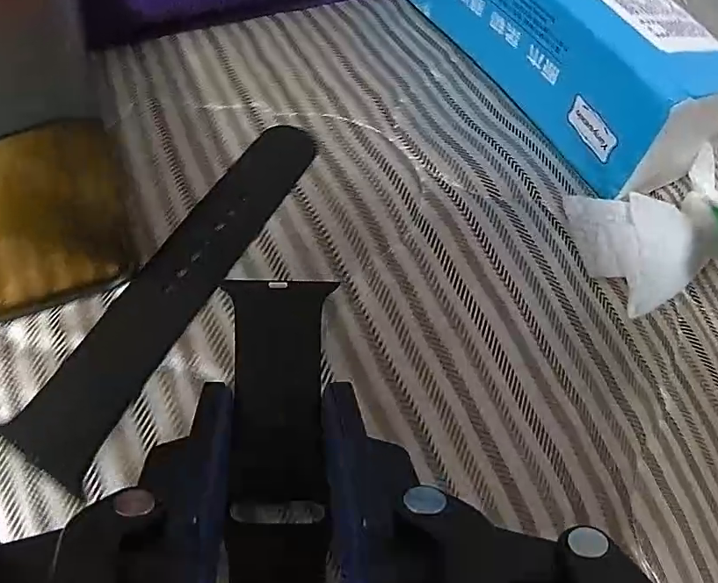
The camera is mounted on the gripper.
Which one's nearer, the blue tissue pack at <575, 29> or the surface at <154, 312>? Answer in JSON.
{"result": "surface at <154, 312>"}
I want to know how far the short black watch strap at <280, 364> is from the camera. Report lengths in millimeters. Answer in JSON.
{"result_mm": 135}
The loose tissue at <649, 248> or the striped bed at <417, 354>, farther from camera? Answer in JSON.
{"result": "loose tissue"}
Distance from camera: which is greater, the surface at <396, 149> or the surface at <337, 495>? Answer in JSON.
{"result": "surface at <396, 149>"}
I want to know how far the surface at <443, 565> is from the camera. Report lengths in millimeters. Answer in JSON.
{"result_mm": 68}
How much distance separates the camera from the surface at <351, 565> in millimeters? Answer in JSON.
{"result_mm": 74}
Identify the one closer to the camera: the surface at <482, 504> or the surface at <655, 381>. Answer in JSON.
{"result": "surface at <482, 504>"}
